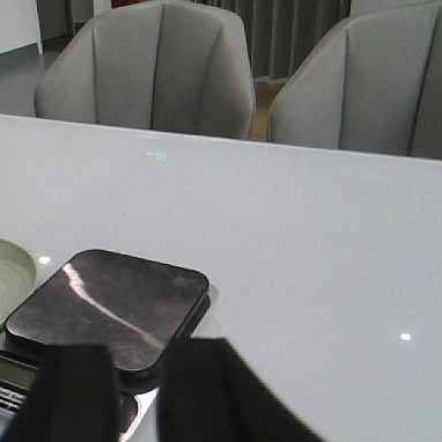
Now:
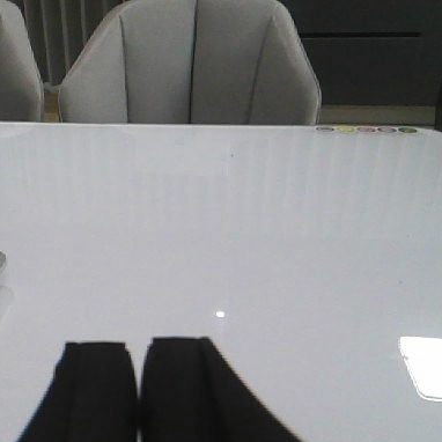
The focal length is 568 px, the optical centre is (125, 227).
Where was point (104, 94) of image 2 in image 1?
[318, 110]
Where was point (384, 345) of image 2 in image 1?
out of view
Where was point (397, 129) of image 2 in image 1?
out of view
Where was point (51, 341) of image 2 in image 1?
hidden
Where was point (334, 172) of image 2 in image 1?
out of view
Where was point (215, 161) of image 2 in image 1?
out of view
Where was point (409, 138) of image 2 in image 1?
out of view
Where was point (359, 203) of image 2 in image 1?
out of view
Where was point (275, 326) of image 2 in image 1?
out of view
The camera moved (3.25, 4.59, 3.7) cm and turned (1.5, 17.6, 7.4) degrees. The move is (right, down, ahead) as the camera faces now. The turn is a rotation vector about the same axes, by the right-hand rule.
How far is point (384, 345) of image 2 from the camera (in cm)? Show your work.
In image 1: out of view, so can't triangulate
Depth by eye ≈ 40.1 cm
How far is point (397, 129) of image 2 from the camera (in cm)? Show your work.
In image 1: out of view, so can't triangulate
Depth by eye ≈ 81.7 cm
